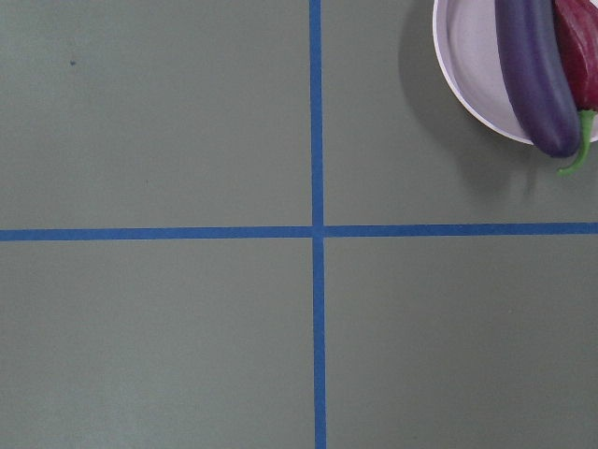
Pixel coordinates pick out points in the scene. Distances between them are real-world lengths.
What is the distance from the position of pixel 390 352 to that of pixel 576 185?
21.7 cm

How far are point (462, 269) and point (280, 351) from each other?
6.90 inches

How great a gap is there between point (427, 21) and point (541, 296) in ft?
0.847

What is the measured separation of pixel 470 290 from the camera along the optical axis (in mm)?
380

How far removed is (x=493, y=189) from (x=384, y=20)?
17.4 cm

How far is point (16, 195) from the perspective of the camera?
15.39 inches

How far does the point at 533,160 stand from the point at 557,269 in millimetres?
98

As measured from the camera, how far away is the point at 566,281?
37.7cm

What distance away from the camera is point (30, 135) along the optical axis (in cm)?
38.9

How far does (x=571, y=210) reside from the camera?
0.375 m

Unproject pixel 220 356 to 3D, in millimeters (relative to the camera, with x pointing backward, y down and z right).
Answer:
(-389, 117, -71)

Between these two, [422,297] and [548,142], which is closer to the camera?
[548,142]

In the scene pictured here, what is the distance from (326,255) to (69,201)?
23.5 centimetres

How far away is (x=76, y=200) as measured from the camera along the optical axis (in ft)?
1.276

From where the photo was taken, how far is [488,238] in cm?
37.8

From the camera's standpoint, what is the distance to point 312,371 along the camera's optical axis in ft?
1.270

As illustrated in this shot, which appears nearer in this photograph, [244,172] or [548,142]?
[548,142]

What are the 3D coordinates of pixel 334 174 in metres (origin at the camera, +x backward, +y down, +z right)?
(-0.380, -0.046, 0.031)

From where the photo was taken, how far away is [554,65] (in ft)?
1.047

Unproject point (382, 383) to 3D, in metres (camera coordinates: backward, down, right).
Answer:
(-0.385, 0.140, 0.074)

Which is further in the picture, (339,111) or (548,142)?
(339,111)
